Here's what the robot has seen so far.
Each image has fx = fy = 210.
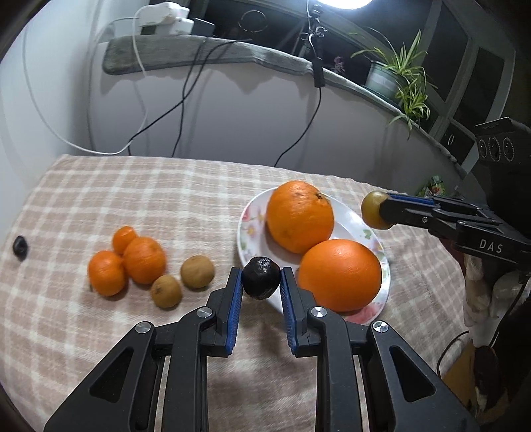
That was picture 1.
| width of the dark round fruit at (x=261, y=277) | 2.3 cm. |
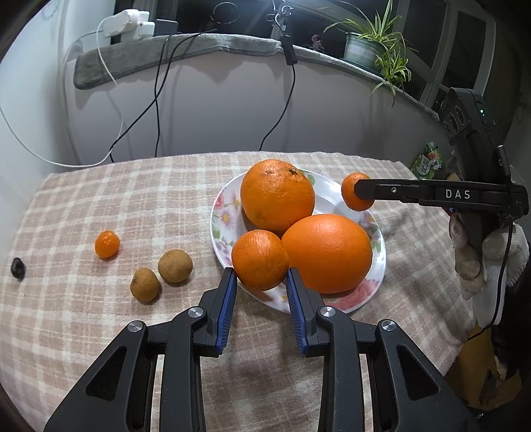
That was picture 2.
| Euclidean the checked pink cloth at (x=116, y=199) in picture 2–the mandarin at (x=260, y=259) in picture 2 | 21.0 cm. |
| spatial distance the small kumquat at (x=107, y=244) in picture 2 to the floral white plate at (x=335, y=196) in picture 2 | 25.6 cm. |
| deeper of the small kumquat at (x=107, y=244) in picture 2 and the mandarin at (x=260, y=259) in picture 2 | The small kumquat. |
